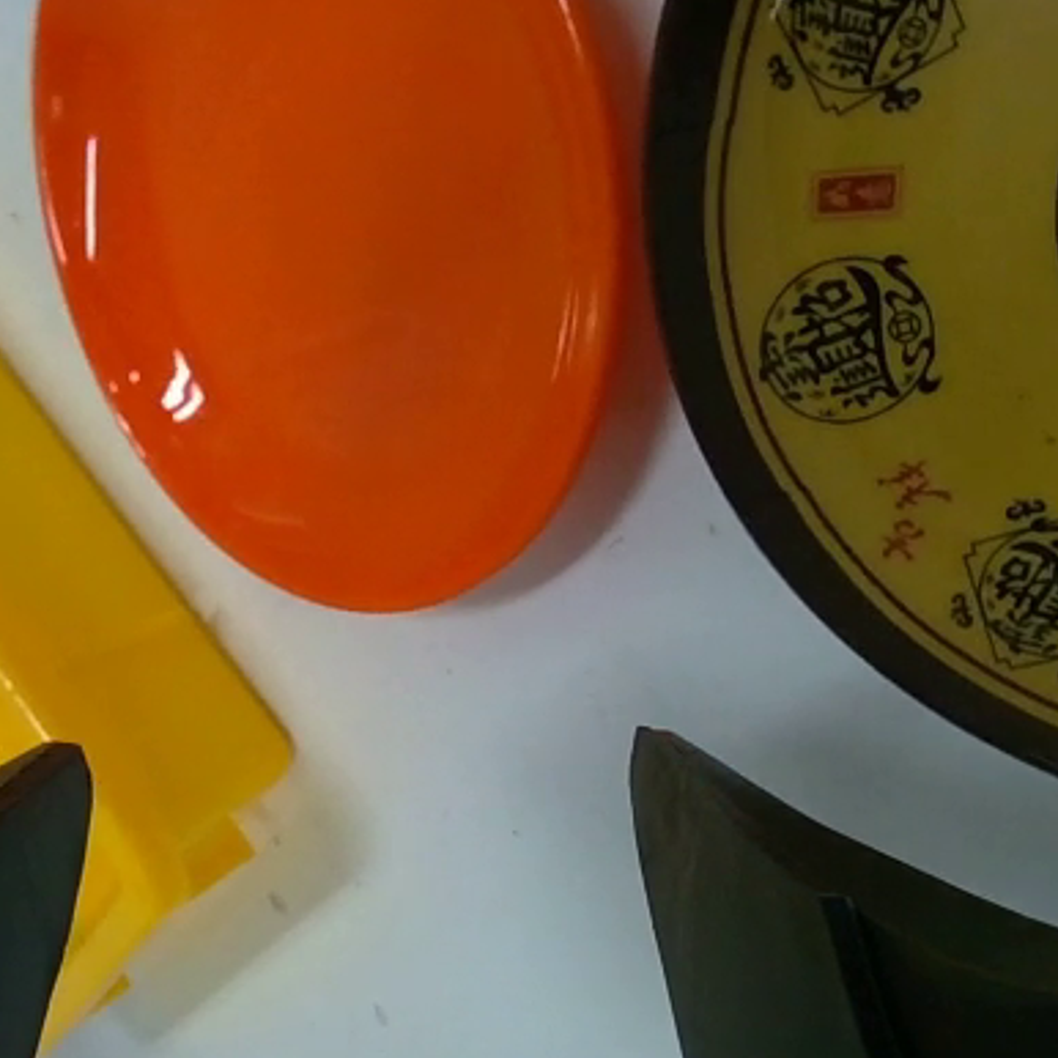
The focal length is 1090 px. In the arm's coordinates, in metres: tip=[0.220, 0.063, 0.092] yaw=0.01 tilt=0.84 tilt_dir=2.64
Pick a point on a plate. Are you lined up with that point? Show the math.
Plate: at (327, 174)
Where the gripper would land if it went straight down: (645, 585)
Gap right in the image ~ -0.068 m
Gap up in the image ~ 0.065 m
Image right, in the arm's axes = (cos(yaw), sin(yaw)) = (cos(0.01), sin(0.01)) = (1.000, 0.010)
Image up, in the arm's axes = (-sin(yaw), cos(yaw)) = (-0.010, 1.000)
Move = gap right * image right + gap up * image up = -0.068 * (1.000, 0.010) + 0.065 * (-0.010, 1.000) = (-0.069, 0.064) m
New position = tip + move = (0.220, 0.063) + (-0.069, 0.064) = (0.151, 0.127) m
Distance to move = sqrt((-0.069)**2 + 0.064**2) = 0.094 m
Lined up (within 0.02 m)? 0.094 >= 0.02, so no
